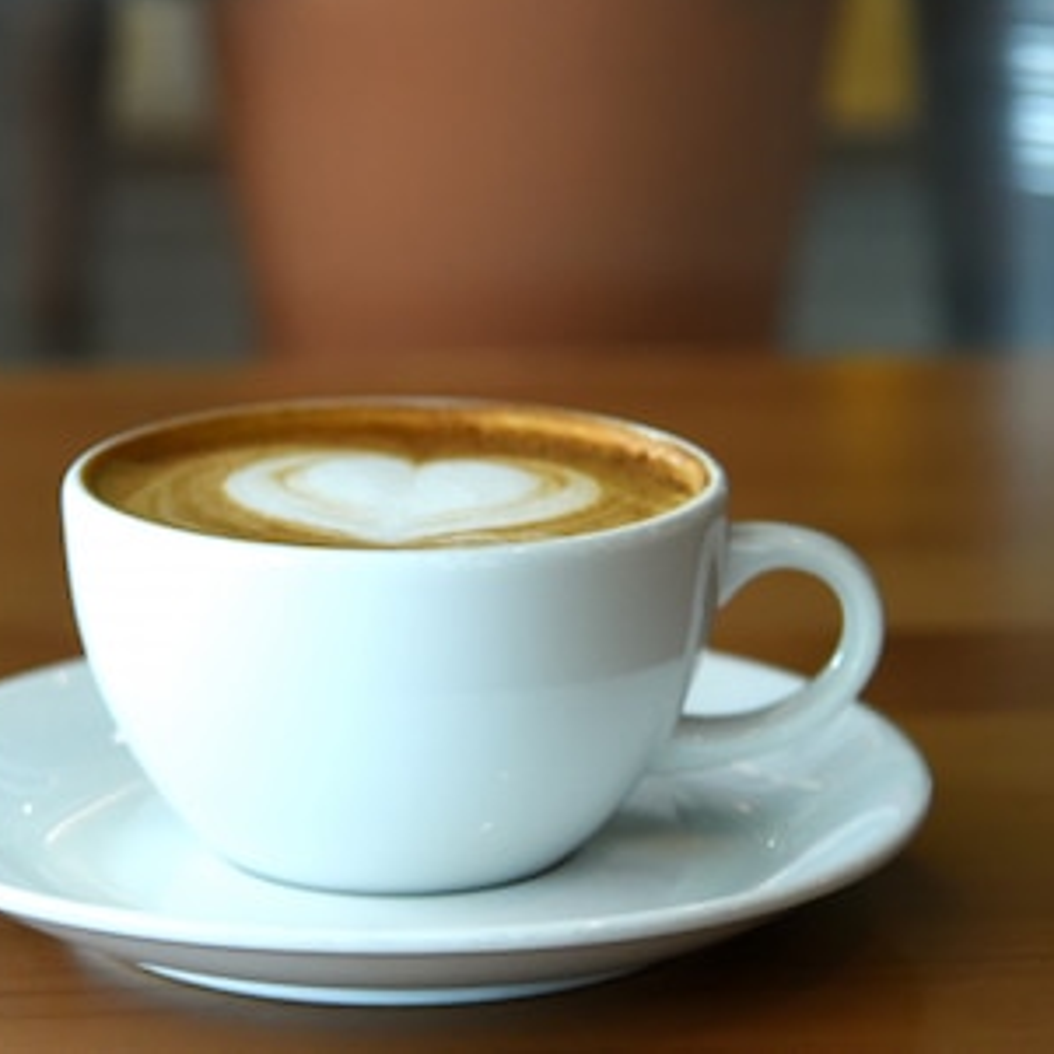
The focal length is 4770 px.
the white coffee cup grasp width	0.08 m.
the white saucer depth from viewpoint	0.75 m.
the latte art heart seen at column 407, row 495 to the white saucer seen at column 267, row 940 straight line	0.08 m.
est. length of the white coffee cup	0.13 m.
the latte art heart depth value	0.80 m.
